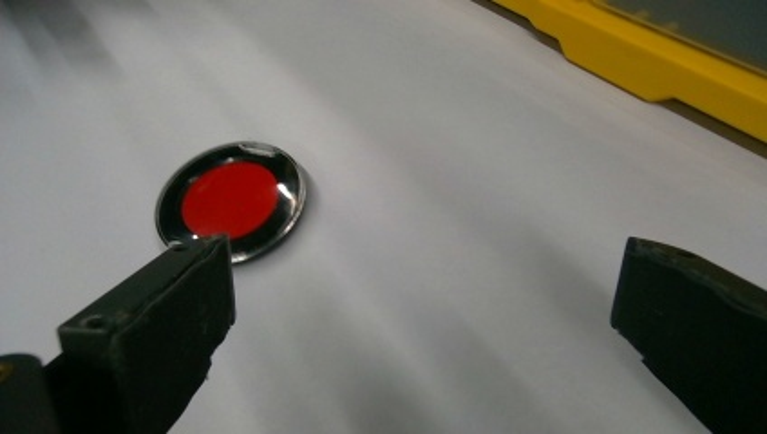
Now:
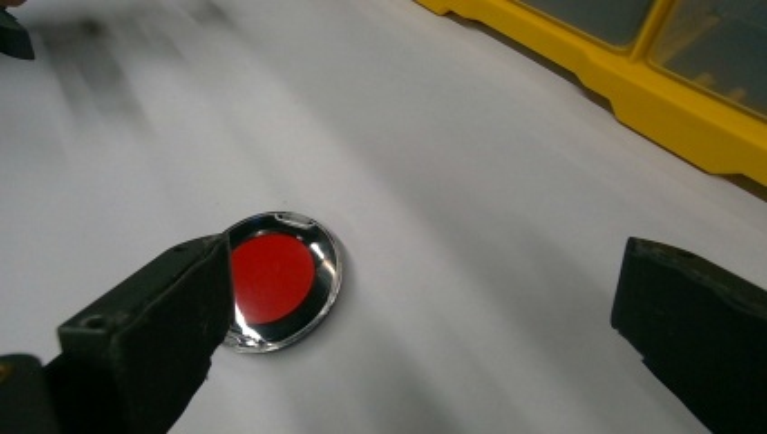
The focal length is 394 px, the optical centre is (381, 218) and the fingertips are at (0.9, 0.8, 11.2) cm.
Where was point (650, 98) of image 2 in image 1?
[594, 33]
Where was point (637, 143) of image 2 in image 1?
[583, 78]
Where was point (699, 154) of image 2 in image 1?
[638, 83]
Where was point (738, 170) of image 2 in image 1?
[672, 95]
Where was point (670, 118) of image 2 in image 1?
[613, 51]
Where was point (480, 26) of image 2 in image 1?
out of view
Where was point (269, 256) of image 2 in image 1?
[233, 181]
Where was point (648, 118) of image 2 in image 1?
[593, 53]
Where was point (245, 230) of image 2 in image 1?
[211, 158]
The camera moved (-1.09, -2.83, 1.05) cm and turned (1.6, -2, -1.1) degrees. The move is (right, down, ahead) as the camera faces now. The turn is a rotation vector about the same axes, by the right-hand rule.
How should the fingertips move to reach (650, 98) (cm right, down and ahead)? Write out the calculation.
Match in image 1: (594, 33)
Lens distortion: small
Without the rotation = (594, 33) rotated by (-1.6, 2, 1.1) degrees = (613, 47)
Parallax in y = 47 − 98 = -51 px
Pixels from centre = 47 − 218 = -171 px
Depth = (focal length × move down − pixels from centre × move ahead) / parallax = (394 × (-2.83) − (-171) × 1.05) / (-51) = (-1115.02 − (-179.55)) / (-51) = -935.47 / (-51) = 18.3 cm
Right of the camera ≈ 12.6 cm
Down from the camera ≈ -5.7 cm
From the fingertips = (right, down, depth) − fingertips = (12.6, -5.7, 18.3) − (0.9, 0.8, 11.2) = (11.7, -6.5, 7.1) cm
Is that point where the fingertips would close? no
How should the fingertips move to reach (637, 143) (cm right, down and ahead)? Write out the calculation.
Match in image 1: (583, 78)
Lens distortion: small
Without the rotation = (583, 78) rotated by (-1.6, 2, 1.1) degrees = (601, 92)
Parallax in y = 92 − 143 = -51 px
Pixels from centre = 92 − 218 = -126 px
Depth = (focal length × move down − pixels from centre × move ahead) / parallax = (394 × (-2.83) − (-126) × 1.05) / (-51) = (-1115.02 − (-132.3)) / (-51) = -982.72 / (-51) = 19.3 cm
Right of the camera = (x − centre x) × depth / focal length = (637 − 381) × 19.3 / 394 = 12.5 cm
Down from the camera = (y − centre y) × depth / focal length = (143 − 218) × 19.3 / 394 = -3.7 cm
From the fingertips = (right, down, depth) − fingertips = (12.5, -3.7, 19.3) − (0.9, 0.8, 11.2) = (11.6, -4.5, 8.1) cm
Is that point where the fingertips would close? no
